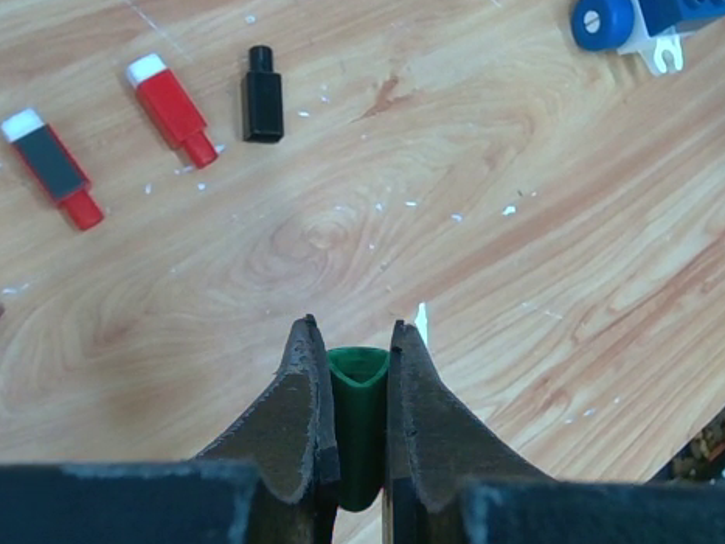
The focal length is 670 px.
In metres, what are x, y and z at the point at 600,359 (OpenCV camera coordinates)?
(0.105, 0.039, 0.296)

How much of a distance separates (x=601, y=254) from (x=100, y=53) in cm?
22.2

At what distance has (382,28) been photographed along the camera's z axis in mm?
272

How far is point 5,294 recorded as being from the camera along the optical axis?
0.21 meters

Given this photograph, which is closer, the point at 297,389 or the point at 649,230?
the point at 297,389

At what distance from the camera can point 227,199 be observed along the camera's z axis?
0.787ft

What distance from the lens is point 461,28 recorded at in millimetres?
286

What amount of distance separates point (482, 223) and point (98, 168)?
0.491 feet

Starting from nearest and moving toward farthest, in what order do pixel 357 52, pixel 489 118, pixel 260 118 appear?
pixel 260 118 → pixel 357 52 → pixel 489 118

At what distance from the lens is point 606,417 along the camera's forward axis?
0.29 meters

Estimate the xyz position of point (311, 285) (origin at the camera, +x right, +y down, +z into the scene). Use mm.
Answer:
(-19, 5, 248)

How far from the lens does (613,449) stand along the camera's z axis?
294mm

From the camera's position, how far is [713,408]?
31.8 centimetres

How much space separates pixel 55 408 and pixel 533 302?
18.7 centimetres

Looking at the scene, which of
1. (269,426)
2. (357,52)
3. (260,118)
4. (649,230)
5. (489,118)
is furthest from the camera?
(649,230)

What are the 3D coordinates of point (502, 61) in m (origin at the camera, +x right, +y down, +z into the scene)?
(0.061, -0.093, 0.293)

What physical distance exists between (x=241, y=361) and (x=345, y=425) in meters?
0.15

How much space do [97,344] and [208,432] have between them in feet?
0.15

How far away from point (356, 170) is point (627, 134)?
14.3 cm

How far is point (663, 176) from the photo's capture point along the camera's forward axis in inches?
12.70

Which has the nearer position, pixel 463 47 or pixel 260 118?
pixel 260 118

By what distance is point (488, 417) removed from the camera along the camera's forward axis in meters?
0.27

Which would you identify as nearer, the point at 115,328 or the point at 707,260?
the point at 115,328
